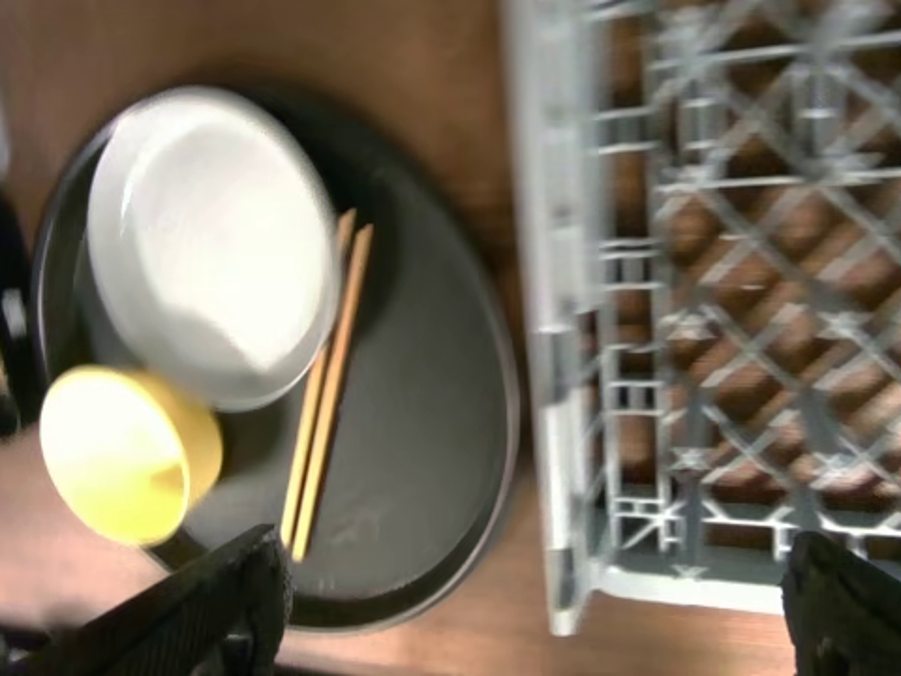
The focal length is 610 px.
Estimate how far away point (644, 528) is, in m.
0.341
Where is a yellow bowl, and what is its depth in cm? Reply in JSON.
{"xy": [128, 434], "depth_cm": 42.6}
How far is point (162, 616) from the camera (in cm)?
6.5
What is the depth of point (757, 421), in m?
0.324
